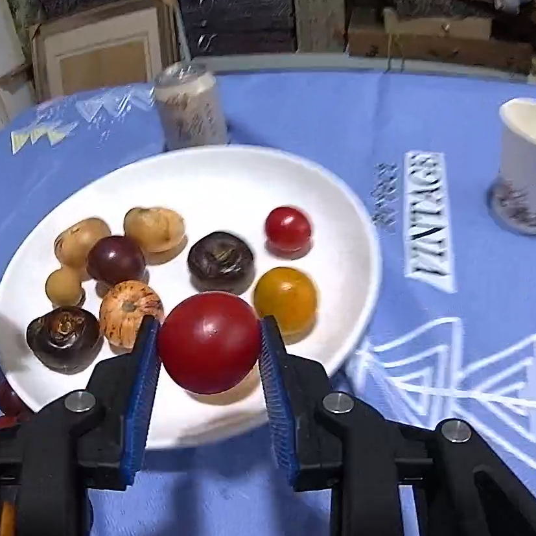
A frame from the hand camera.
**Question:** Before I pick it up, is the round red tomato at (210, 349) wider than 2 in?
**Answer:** Nope.

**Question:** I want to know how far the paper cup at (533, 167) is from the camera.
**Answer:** In camera coordinates, the paper cup at (533, 167) has a depth of 7.9 in.

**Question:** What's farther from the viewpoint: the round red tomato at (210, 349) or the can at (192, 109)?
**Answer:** Of the two, the round red tomato at (210, 349) and the can at (192, 109), the farther is the can.

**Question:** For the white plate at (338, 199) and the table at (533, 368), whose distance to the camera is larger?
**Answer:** Between the white plate at (338, 199) and the table at (533, 368), the one lying at greater depth is the white plate.

